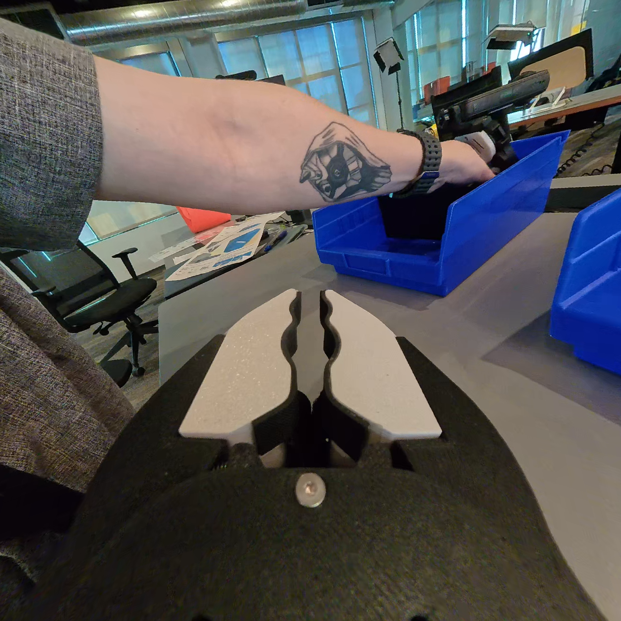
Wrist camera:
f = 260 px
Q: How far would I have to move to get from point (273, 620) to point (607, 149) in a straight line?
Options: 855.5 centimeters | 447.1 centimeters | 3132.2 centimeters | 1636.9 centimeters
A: 447.1 centimeters
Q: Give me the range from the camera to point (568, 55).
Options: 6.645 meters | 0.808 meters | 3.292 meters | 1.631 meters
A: 1.631 meters
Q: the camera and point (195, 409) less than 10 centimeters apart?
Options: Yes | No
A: Yes
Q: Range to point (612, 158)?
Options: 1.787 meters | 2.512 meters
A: 2.512 meters
